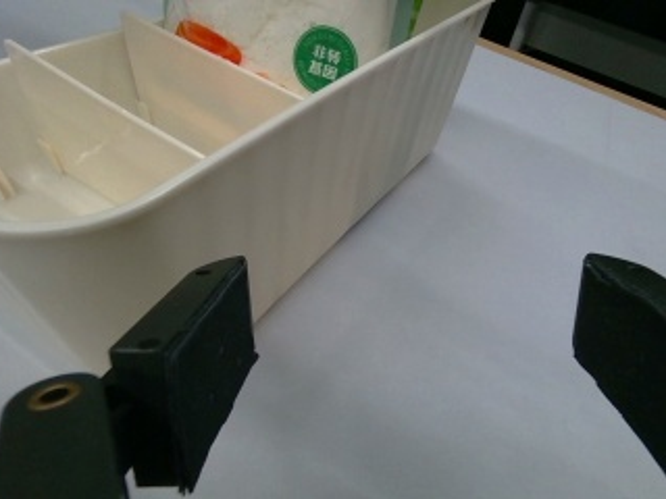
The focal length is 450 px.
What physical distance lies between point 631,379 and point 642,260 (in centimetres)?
19.8

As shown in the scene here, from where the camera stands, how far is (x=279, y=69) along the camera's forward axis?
19.9 cm

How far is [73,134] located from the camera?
19.6 centimetres

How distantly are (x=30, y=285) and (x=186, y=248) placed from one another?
0.031 meters

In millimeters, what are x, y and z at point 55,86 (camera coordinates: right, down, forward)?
(-105, -62, 182)

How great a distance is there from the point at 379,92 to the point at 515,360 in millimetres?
122

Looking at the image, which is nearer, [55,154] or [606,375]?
[606,375]

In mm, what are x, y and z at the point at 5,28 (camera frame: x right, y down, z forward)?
(-209, -143, 311)

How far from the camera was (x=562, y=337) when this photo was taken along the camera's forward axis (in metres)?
0.195

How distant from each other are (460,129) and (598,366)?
24.3 centimetres

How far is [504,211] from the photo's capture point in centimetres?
24.8

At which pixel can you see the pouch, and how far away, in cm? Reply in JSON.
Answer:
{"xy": [290, 32], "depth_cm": 19.0}

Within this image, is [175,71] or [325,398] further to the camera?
[175,71]

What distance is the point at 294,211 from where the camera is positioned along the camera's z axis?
6.04 inches

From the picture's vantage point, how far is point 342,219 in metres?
0.200

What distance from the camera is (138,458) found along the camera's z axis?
0.068m

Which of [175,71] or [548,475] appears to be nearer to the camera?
[548,475]

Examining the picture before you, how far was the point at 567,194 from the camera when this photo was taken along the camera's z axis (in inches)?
10.45
